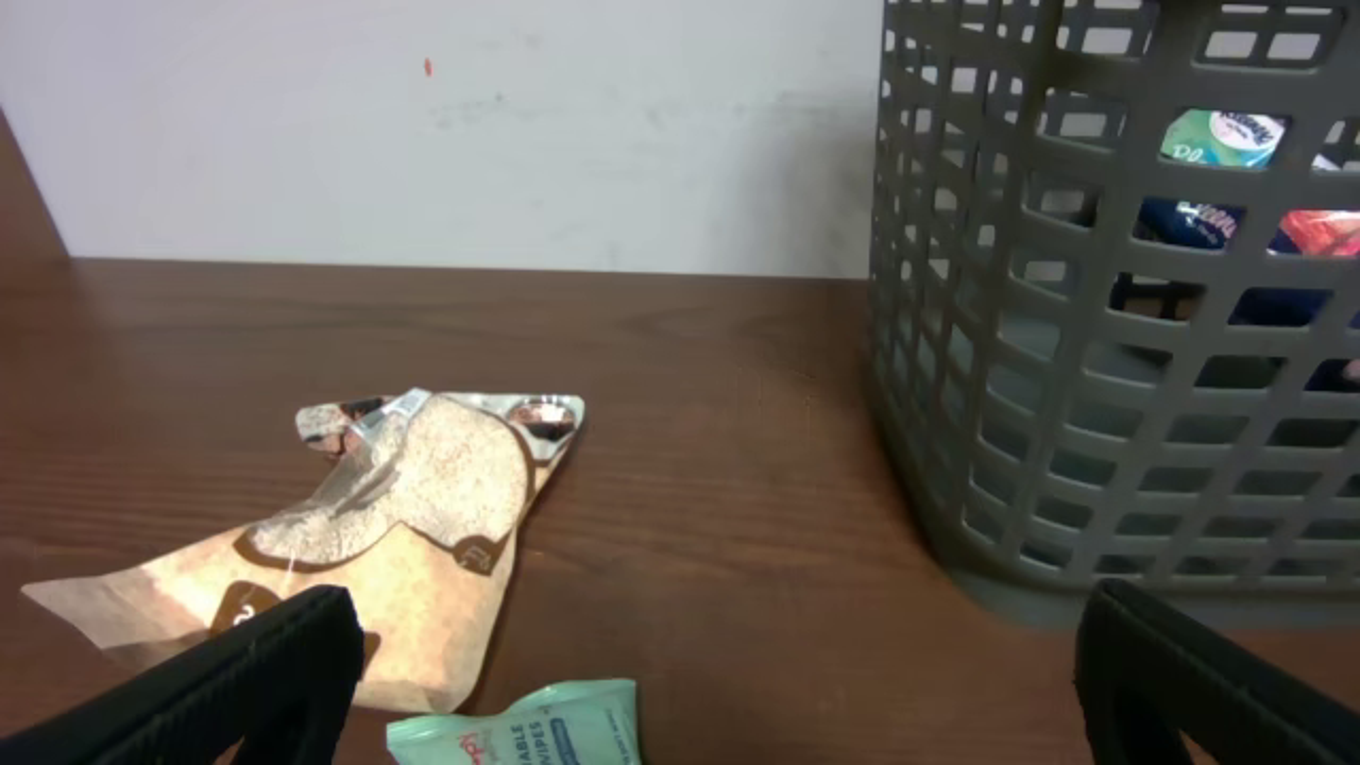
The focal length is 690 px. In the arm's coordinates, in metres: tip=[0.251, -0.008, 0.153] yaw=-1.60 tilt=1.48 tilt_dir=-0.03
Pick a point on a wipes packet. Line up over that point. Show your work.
Wipes packet: pixel (521, 729)
Going straight down, the gripper lands: below the picture
Error right in the picture ≈ -0.048 m
Error up in the picture ≈ 0.068 m
Picture right, in the arm's axes = (cos(yaw), sin(yaw)) = (cos(-1.60), sin(-1.60)) = (-0.029, -1.000)
Picture up, in the arm's axes = (-sin(yaw), cos(yaw)) = (1.000, -0.029)
Move = error right × picture right + error up × picture up = -0.048 × (-0.029, -1.000) + 0.068 × (1.000, -0.029) = (0.069, 0.046) m
Target = tip + move = (0.251, -0.008) + (0.069, 0.046) = (0.320, 0.038) m
Distance to move = √(0.069² + 0.046²) = 0.083 m
Lined up already (within 0.02 m)? 0.083 ≥ 0.02, so no
